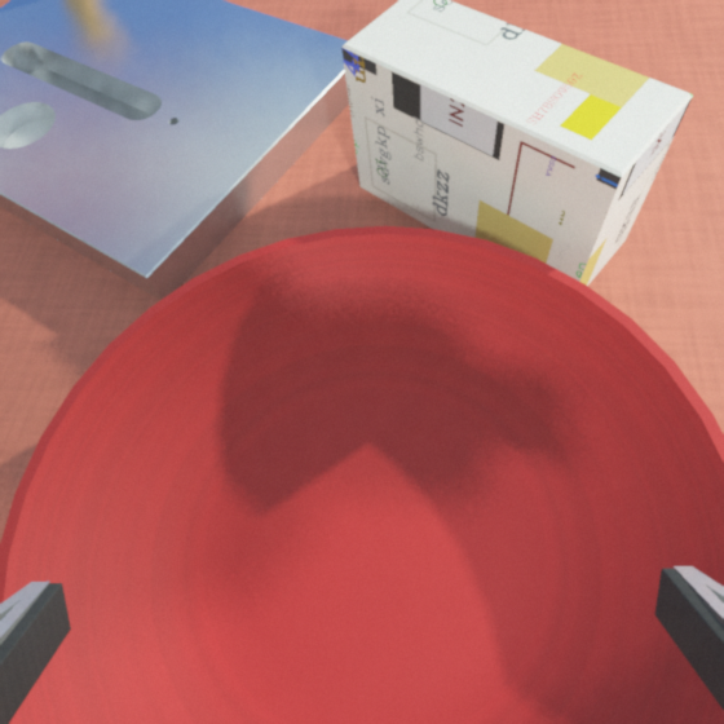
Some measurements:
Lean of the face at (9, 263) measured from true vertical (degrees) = 90
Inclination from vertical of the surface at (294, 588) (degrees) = 90
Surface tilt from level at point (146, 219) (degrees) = 0
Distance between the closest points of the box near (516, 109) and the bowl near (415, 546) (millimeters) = 14
